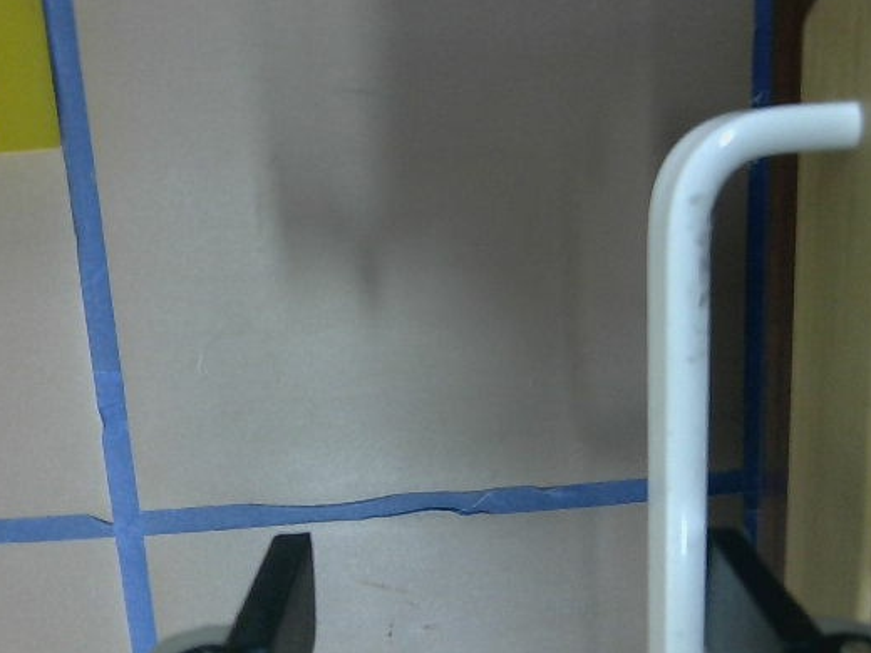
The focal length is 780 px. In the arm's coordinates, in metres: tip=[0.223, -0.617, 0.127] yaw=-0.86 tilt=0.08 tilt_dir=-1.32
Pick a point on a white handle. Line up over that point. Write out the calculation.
White handle: at (734, 138)
Going straight down, the gripper lands at: (450, 384)
Gap right in the picture: about 0.052 m
Gap up in the picture: about 0.085 m
Picture right, in the arm's axes = (cos(yaw), sin(yaw)) = (cos(-0.86), sin(-0.86)) = (0.652, -0.758)
Picture up, in the arm's axes = (-sin(yaw), cos(yaw)) = (0.758, 0.652)
Move = gap right * picture right + gap up * picture up = 0.052 * (0.652, -0.758) + 0.085 * (0.758, 0.652) = (0.098, 0.016) m
New position = tip + move = (0.223, -0.617) + (0.098, 0.016) = (0.321, -0.601) m
Length of the move = sqrt(0.098^2 + 0.016^2) = 0.099 m
Lined up already (within 0.02 m)? 0.099 >= 0.02, so no
